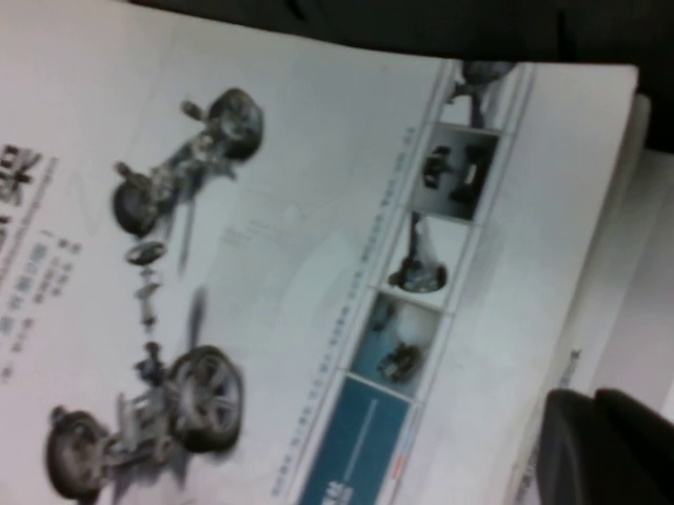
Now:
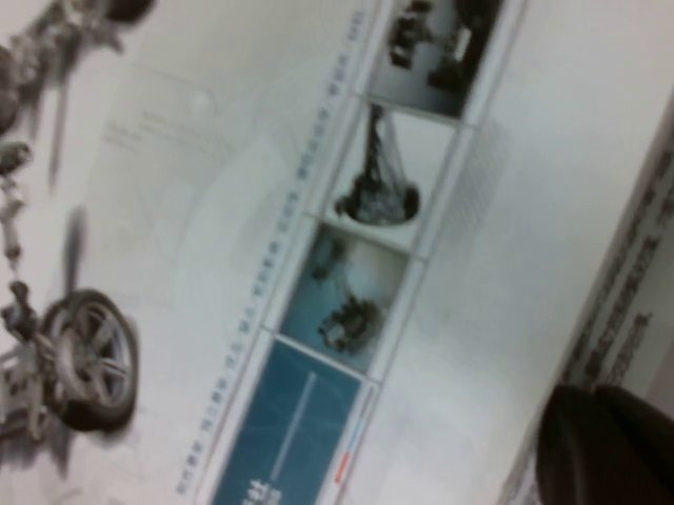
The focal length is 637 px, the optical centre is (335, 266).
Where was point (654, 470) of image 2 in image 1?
on the gripper
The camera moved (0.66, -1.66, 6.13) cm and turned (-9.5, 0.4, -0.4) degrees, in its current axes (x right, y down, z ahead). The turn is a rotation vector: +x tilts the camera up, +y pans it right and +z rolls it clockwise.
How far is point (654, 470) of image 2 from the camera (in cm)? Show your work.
Match in image 1: it moves with the camera, so can't triangulate
Estimated depth ≈ 8.9 cm
